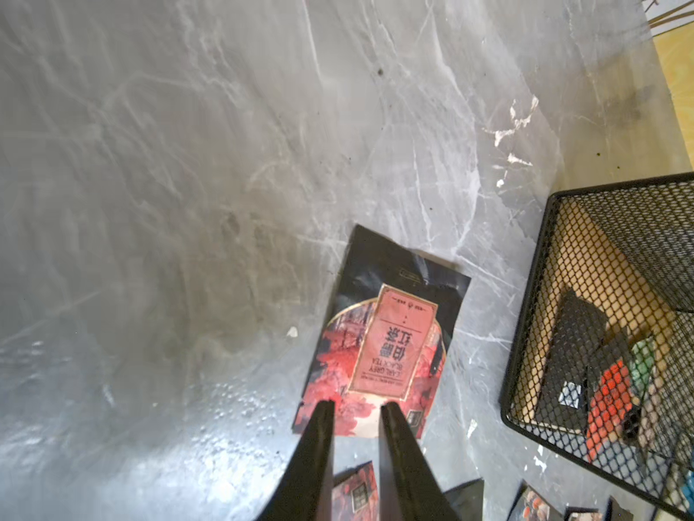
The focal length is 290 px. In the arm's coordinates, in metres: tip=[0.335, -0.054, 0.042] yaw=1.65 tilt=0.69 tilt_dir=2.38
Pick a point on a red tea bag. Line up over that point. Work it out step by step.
Red tea bag: pixel (390, 343)
Where the gripper would land: (310, 375)
Error right in the image ~ 0.043 m
Error up in the image ~ 0.007 m
Image right, in the arm's axes = (cos(yaw), sin(yaw)) = (cos(1.65), sin(1.65)) = (-0.079, 0.997)
Image up, in the arm's axes = (-sin(yaw), cos(yaw)) = (-0.997, -0.079)
Move = error right * image right + error up * image up = 0.043 * (-0.079, 0.997) + 0.007 * (-0.997, -0.079) = (-0.010, 0.042) m
Target = tip + move = (0.335, -0.054) + (-0.010, 0.042) = (0.325, -0.012) m
Length of the move = sqrt((-0.010)**2 + 0.042**2) = 0.043 m
Lined up before moving (within 0.02 m)? 0.043 >= 0.02, so no
